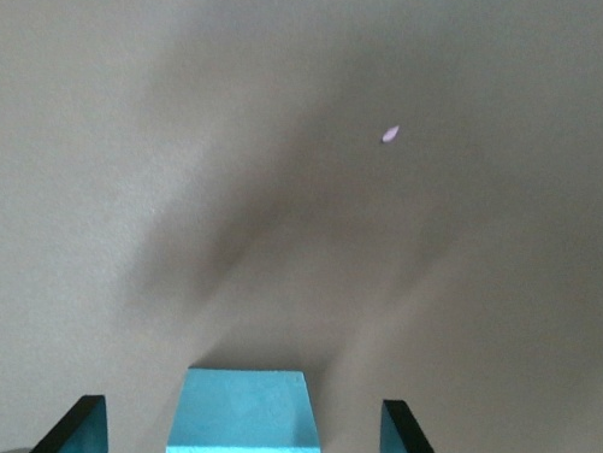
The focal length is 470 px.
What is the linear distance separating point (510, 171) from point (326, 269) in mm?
99

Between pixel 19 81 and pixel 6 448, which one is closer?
pixel 19 81

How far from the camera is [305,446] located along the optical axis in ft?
0.57

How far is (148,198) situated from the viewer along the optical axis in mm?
213

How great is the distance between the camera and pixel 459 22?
215mm

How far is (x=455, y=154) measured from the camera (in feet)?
0.74

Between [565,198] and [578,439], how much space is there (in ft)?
0.45

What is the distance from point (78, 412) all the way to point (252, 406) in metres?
0.08

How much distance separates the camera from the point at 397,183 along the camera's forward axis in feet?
0.74

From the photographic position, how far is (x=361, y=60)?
213 millimetres

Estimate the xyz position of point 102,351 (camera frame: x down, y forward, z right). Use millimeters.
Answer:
(62, 224, -99)

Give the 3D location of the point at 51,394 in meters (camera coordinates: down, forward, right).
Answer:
(0.085, 0.224, -0.127)

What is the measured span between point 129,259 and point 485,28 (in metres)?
0.19

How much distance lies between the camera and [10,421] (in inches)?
8.84

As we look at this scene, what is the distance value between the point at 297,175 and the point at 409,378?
121mm

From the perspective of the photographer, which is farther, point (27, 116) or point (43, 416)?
point (43, 416)

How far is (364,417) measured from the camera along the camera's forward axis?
245 millimetres

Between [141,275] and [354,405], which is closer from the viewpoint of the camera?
[141,275]

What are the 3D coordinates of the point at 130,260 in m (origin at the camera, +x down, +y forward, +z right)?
(0.016, 0.217, -0.082)

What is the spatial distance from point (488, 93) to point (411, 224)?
69 millimetres

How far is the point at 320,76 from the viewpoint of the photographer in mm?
212
